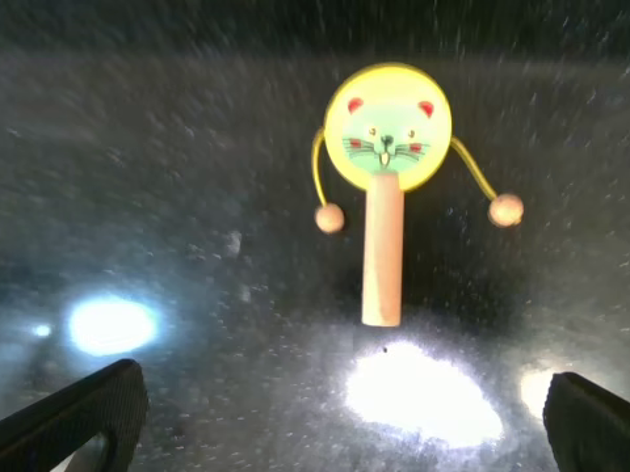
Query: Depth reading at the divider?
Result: No divider in view, so I can't say.
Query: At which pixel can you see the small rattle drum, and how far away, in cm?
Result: x=385, y=144, 16 cm
